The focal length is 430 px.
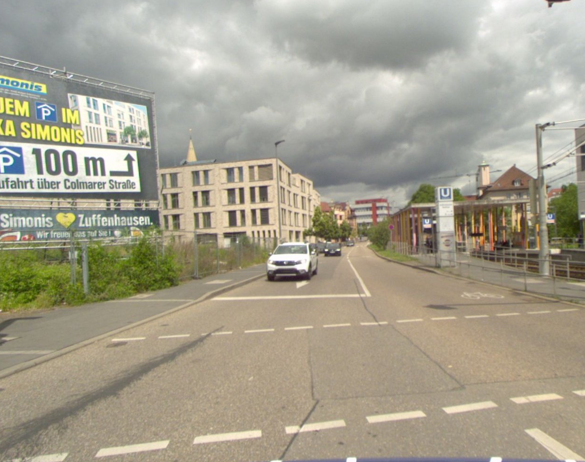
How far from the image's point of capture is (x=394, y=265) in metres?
25.8

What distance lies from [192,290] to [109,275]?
256 cm

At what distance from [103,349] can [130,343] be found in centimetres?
47

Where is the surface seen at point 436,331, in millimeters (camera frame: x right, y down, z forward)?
(2602, 1798, 7280)

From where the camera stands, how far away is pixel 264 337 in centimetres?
769

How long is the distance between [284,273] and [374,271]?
7000 millimetres

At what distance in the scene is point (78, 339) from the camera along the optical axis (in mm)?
8283

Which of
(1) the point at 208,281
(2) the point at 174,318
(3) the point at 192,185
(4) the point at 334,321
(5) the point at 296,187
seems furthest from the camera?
(5) the point at 296,187

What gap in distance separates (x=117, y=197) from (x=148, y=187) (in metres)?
1.24

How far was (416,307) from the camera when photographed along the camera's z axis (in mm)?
10122

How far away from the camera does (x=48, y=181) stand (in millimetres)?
15285

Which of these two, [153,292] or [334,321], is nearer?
[334,321]

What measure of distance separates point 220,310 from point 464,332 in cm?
620

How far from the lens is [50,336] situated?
28.3ft

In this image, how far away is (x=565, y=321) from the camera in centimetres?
759

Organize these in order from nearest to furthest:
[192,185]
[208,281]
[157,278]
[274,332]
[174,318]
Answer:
1. [274,332]
2. [174,318]
3. [157,278]
4. [208,281]
5. [192,185]

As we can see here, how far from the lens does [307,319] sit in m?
9.17

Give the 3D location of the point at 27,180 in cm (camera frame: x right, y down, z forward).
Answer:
(-818, -155, 1494)

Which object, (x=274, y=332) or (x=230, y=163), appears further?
(x=230, y=163)

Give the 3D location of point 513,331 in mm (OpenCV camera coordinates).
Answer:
(3968, 1786, 7087)

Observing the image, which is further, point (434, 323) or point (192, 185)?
point (192, 185)

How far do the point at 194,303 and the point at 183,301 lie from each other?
418 millimetres

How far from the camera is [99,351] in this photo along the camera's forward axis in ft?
24.0
